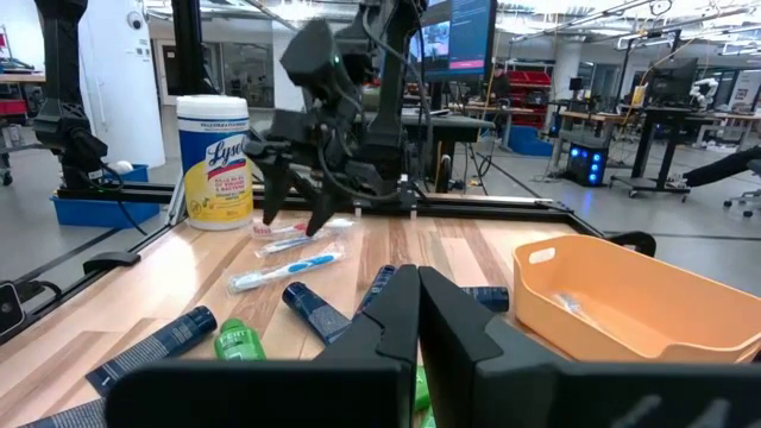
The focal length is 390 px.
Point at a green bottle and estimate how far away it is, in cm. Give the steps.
Location: (236, 344)
Edge pixels: (217, 339), (258, 339)
Size in pixels = 258 - 217 = 41 px
True size: about 3.7 cm
Depth = focal length * true size / size in pixels = 390 * 3.7 / 41 = 35.2 cm
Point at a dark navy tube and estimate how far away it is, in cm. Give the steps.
Location: (326, 320)
Edge pixels: (304, 320), (324, 300)
Size in pixels = sqrt((324 - 304)^2 + (320 - 300)^2) = 28 px
True size: about 3.0 cm
Depth = focal length * true size / size in pixels = 390 * 3.0 / 28 = 41.8 cm
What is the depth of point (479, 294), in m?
0.441
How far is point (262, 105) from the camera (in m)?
5.005
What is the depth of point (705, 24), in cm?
464.2
